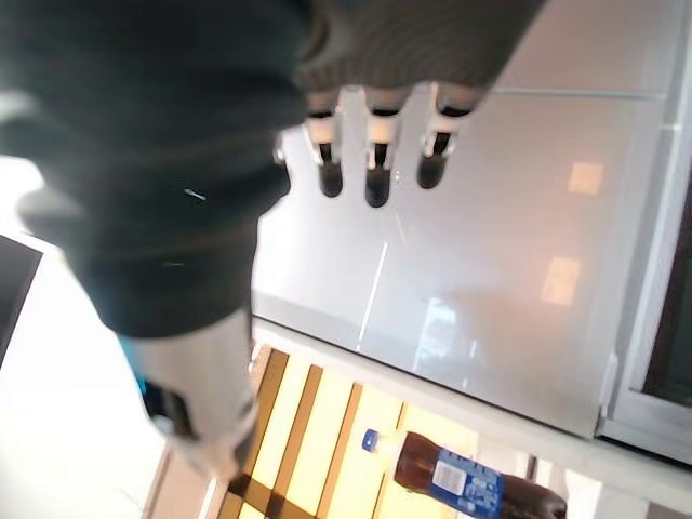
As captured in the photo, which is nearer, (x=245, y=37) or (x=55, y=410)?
(x=245, y=37)

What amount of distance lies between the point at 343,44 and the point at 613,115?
51.9cm

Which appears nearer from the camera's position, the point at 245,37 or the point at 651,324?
the point at 245,37

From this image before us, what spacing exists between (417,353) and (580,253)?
22.5cm

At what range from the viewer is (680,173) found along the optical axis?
0.39 metres

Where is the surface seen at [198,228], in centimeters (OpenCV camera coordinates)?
(-2.2, -0.8, 5.8)

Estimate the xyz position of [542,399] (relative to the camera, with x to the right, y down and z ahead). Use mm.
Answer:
(236, 137, 381)

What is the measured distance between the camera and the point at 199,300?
2.59 inches

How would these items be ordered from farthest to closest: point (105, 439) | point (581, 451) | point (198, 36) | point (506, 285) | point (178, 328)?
point (105, 439) > point (506, 285) > point (581, 451) > point (178, 328) > point (198, 36)

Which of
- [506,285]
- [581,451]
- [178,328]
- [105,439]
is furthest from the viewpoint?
[105,439]

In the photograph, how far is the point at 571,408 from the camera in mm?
370

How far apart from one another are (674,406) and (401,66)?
19.82 inches

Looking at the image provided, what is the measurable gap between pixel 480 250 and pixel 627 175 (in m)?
0.18

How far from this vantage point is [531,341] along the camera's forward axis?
1.321 ft

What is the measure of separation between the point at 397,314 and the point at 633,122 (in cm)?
36.9

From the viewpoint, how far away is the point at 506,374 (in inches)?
15.83

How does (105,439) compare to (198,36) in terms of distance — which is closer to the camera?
(198,36)

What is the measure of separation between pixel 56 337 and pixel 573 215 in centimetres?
126.5

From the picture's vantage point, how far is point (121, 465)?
85.1 centimetres

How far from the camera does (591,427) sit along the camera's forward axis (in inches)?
14.14

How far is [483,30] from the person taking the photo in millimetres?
75

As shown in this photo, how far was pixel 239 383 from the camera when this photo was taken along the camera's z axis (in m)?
0.09

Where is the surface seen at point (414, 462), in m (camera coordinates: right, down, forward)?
(0.099, 0.217, 0.398)
